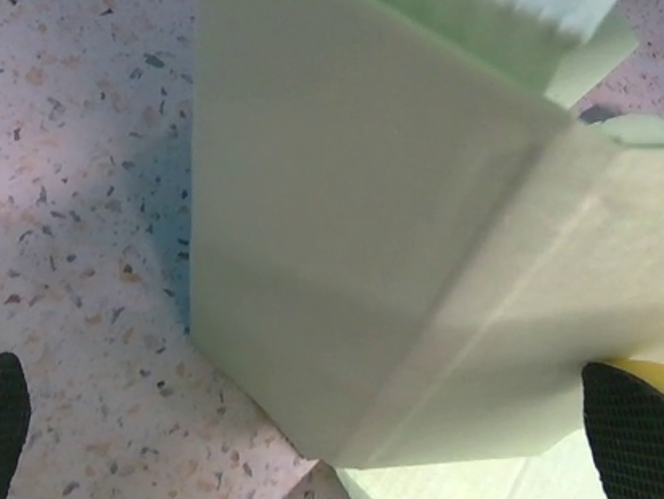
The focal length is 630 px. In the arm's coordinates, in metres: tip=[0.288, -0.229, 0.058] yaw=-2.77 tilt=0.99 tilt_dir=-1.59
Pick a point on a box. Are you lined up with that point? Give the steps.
Box: pixel (346, 193)
Spot straight below the gripper: (195, 401)
Error right in the picture ~ -0.012 m (measured parallel to the ground, though from here the point appears right of the landing spot)
Error up in the picture ~ 0.020 m
Picture right, in the arm's axes = (cos(yaw), sin(yaw)) = (cos(-2.77), sin(-2.77)) = (-0.932, -0.363)
Picture up, in the arm's axes = (-sin(yaw), cos(yaw)) = (0.363, -0.932)
Move = error right * picture right + error up * picture up = -0.012 * (-0.932, -0.363) + 0.020 * (0.363, -0.932) = (0.018, -0.014) m
Target = tip + move = (0.288, -0.229) + (0.018, -0.014) = (0.306, -0.243) m
Length of the move = sqrt(0.018**2 + (-0.014)**2) = 0.023 m
Lined up (within 0.02 m)? 0.023 >= 0.02, so no
